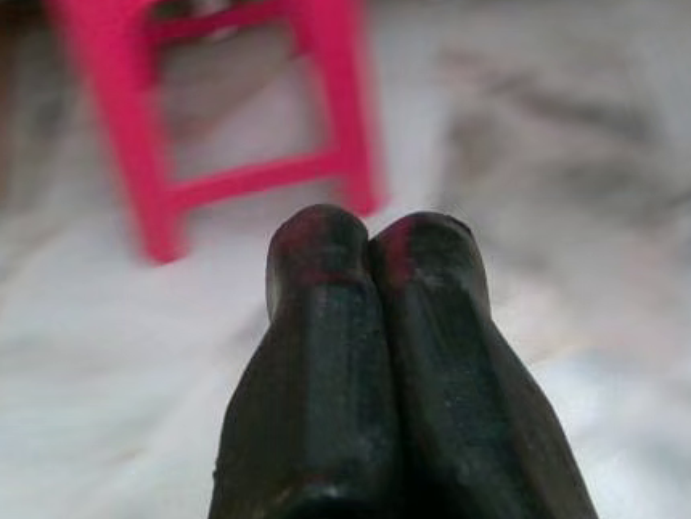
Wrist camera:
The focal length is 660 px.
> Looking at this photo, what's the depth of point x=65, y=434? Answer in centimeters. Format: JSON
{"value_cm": 76.9}
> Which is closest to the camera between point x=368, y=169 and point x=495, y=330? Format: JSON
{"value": "point x=495, y=330"}
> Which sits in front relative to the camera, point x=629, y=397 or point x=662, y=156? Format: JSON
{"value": "point x=629, y=397"}
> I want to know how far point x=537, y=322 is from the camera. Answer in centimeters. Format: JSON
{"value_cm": 82.8}
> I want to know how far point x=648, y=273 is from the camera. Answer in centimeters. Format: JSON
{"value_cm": 86.0}
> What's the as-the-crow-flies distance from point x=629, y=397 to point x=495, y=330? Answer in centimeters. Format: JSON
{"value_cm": 79.7}
